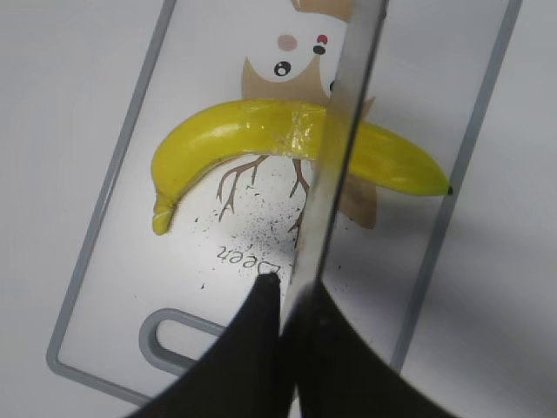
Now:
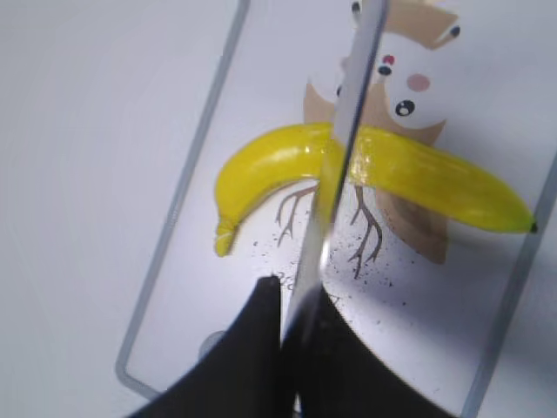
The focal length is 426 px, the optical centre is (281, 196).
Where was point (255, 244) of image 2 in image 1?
[196, 220]
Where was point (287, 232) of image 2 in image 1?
[228, 207]
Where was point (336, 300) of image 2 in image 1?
[278, 268]
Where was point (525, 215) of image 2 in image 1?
[443, 179]
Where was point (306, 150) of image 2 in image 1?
[247, 126]
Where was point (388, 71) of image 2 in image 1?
[322, 50]
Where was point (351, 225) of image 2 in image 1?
[290, 197]
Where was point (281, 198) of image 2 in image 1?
[221, 174]
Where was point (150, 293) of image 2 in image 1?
[84, 276]
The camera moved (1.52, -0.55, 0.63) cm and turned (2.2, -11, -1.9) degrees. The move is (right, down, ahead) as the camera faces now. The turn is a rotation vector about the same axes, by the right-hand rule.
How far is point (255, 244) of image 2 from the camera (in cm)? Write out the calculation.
In image 1: (196, 220)
Lens distortion: small
Corrected for the turn = (196, 220) rotated by (-2.2, 11, 1.9) degrees = (278, 234)
Parallax in x = 278 − 255 = 23 px
Pixels from centre = 278 − 281 = -3 px
Depth = (focal length × move right − pixels from centre × move ahead) ÷ parallax = (426 × 1.52 − (-3) × 0.63) ÷ 23 = (647.52 − (-1.89)) ÷ 23 = 649.41 ÷ 23 = 28.2 cm
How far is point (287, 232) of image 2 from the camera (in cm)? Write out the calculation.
In image 1: (228, 207)
Lens distortion: small
Corrected for the turn = (228, 207) rotated by (-2.2, 11, 1.9) degrees = (309, 223)
Parallax in x = 309 − 287 = 22 px
Pixels from centre = 309 − 281 = 28 px
Depth = (focal length × move right − pixels from centre × move ahead) ÷ parallax = (426 × 1.52 − 28 × 0.63) ÷ 22 = (647.52 − 17.64) ÷ 22 = 629.88 ÷ 22 = 28.6 cm
